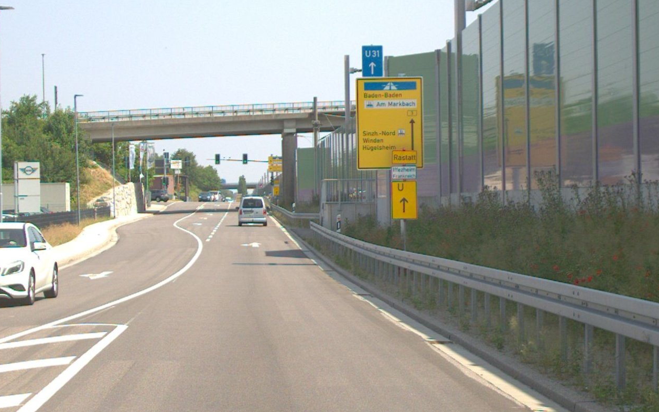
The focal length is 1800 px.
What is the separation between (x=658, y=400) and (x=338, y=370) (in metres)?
4.55

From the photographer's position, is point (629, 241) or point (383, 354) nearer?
point (383, 354)

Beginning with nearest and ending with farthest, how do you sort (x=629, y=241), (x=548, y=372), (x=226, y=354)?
(x=548, y=372), (x=226, y=354), (x=629, y=241)

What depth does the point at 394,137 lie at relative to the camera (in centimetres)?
5117

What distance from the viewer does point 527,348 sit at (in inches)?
765

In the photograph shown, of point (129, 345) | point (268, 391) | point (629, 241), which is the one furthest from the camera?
point (629, 241)

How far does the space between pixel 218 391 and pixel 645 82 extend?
1575cm

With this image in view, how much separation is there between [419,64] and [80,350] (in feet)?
130

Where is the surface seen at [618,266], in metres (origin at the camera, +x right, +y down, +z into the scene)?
(3.69, 0.76, 23.07)

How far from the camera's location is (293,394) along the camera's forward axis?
14.6m

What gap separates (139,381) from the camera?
15.7 meters

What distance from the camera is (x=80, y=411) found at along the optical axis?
13.2 m

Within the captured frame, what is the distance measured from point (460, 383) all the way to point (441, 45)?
35874mm

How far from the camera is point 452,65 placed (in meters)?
56.8

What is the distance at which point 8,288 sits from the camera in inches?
1216

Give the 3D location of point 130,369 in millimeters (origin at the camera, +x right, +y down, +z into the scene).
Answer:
(-1893, 1544, 17048)

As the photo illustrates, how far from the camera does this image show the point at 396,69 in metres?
51.2

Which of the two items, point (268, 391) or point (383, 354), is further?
point (383, 354)

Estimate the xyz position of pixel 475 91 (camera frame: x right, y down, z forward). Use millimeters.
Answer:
(4148, -3222, 51320)

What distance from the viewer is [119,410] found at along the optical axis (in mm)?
13227

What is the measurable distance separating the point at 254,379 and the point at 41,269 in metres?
15.4

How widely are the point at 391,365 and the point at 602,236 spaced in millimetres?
8419

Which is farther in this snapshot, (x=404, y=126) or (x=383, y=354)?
(x=404, y=126)
